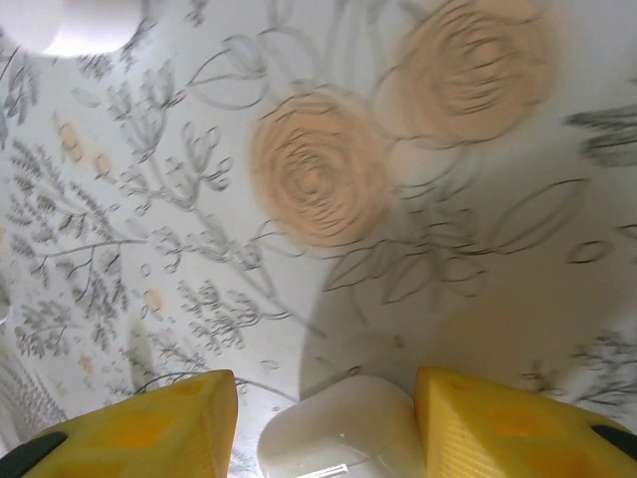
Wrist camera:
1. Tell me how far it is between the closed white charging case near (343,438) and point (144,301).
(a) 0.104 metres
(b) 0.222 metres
a
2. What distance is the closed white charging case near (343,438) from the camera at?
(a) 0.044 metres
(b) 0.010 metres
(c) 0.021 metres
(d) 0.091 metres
d
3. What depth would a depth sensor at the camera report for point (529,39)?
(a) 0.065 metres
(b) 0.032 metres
a
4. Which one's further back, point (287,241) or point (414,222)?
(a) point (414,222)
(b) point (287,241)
b
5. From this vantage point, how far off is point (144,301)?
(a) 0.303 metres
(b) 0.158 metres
b
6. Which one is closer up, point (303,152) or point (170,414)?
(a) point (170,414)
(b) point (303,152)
a
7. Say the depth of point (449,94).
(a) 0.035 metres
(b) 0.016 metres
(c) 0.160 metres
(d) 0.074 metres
d
